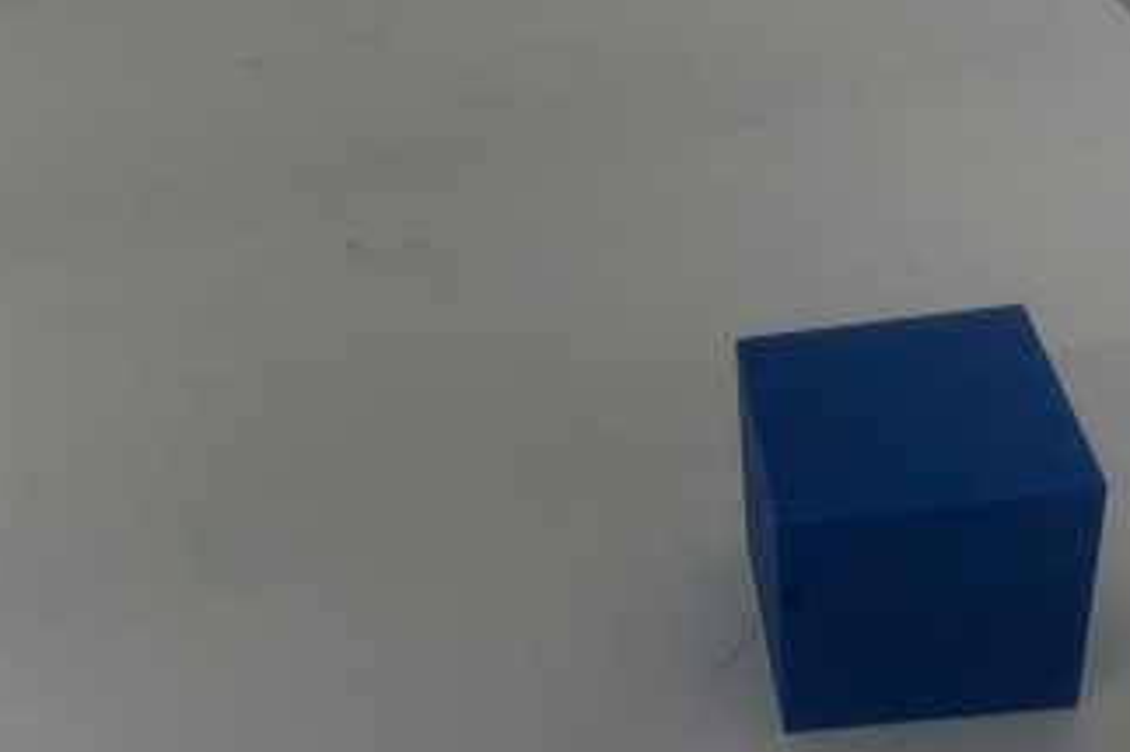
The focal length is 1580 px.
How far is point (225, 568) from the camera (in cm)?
33.8
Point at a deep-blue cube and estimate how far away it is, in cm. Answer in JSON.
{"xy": [921, 463], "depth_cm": 25.2}
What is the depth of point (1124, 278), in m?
0.367
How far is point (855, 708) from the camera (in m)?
0.277
